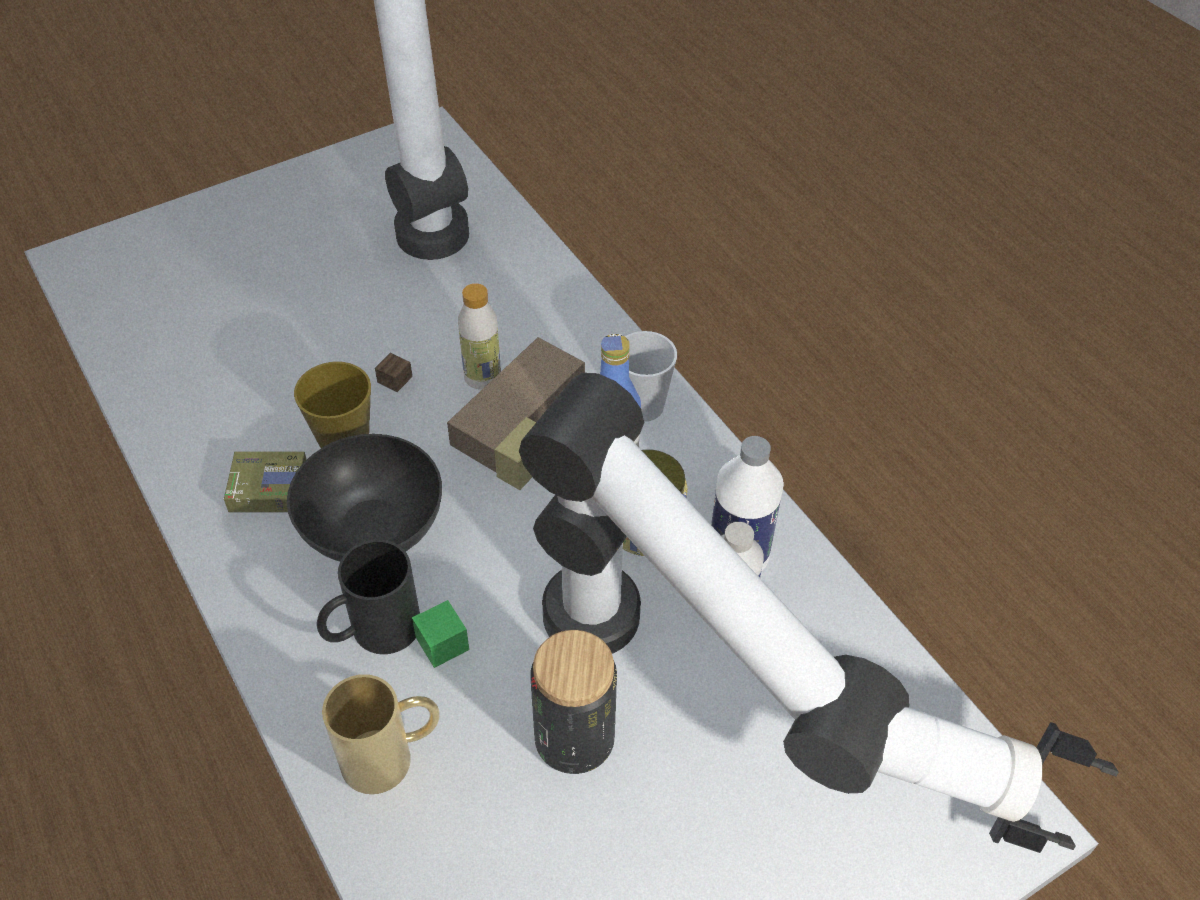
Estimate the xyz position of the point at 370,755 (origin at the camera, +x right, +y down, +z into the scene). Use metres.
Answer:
(-0.215, 0.287, 1.190)

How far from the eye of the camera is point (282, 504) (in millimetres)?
1459

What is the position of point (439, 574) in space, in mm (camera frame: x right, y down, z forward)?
(-180, 139, 1419)

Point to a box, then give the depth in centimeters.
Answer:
[261, 480], 146.7 centimeters

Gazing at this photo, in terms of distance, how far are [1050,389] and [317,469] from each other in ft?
5.553

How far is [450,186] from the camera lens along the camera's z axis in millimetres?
1683

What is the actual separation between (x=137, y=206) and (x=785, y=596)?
2116 millimetres

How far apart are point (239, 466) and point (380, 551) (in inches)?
10.16

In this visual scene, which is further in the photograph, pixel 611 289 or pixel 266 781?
pixel 611 289

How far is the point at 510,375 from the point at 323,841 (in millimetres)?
594

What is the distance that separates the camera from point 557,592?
136.4cm

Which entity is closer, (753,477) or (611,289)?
(753,477)

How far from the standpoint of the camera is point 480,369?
156.8cm

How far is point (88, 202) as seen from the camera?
293.8 centimetres

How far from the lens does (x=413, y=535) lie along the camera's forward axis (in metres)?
1.377

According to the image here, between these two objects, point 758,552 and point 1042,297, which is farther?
point 1042,297

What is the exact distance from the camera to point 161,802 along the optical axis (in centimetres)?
201.4

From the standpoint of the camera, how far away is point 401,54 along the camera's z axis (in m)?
1.528
